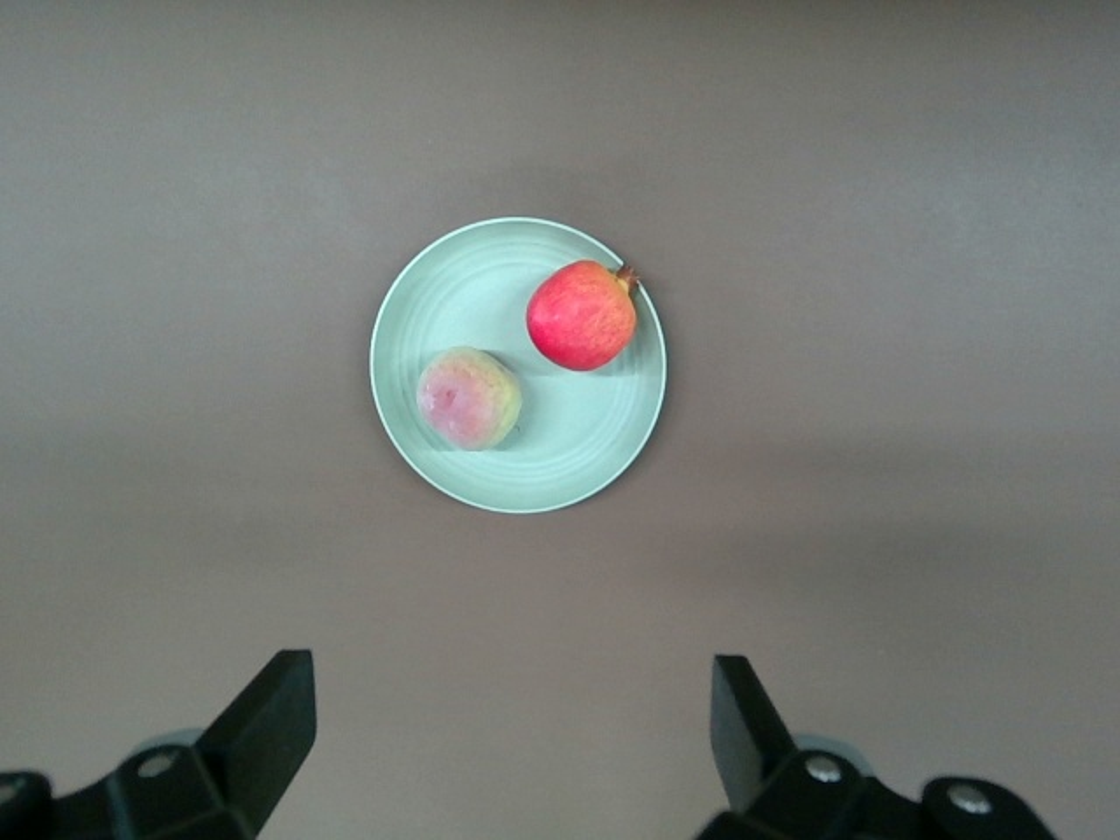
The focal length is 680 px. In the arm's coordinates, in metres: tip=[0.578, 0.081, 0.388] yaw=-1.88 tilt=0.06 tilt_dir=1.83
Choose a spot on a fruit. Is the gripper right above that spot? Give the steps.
Fruit: pixel (581, 319)
Where the gripper would land: (569, 427)
Offset right in the image ~ 0.012 m
Offset up in the image ~ 0.085 m
Image right, in the arm's axes = (cos(yaw), sin(yaw)) = (cos(-1.88), sin(-1.88)) = (-0.304, -0.953)
Image up, in the arm's axes = (-sin(yaw), cos(yaw)) = (0.953, -0.304)
Move = offset right * image right + offset up * image up = 0.012 * (-0.304, -0.953) + 0.085 * (0.953, -0.304) = (0.077, -0.037) m
Goal = tip + move = (0.578, 0.081) + (0.077, -0.037) = (0.655, 0.044) m
Length of the move = sqrt(0.077**2 + (-0.037)**2) = 0.085 m
Lined up (within 0.02 m)? 0.085 >= 0.02, so no
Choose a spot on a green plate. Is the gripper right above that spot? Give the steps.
Green plate: pixel (585, 424)
Where the gripper would land: (569, 427)
Offset right in the image ~ 0.013 m
Offset up in the image ~ 0.002 m
Image right, in the arm's axes = (cos(yaw), sin(yaw)) = (cos(-1.88), sin(-1.88)) = (-0.304, -0.953)
Image up, in the arm's axes = (-sin(yaw), cos(yaw)) = (0.953, -0.304)
Move = offset right * image right + offset up * image up = 0.013 * (-0.304, -0.953) + 0.002 * (0.953, -0.304) = (-0.002, -0.013) m
Goal = tip + move = (0.578, 0.081) + (-0.002, -0.013) = (0.576, 0.068) m
Length of the move = sqrt((-0.002)**2 + (-0.013)**2) = 0.013 m
Lined up (within 0.02 m)? 0.013 < 0.02, so yes
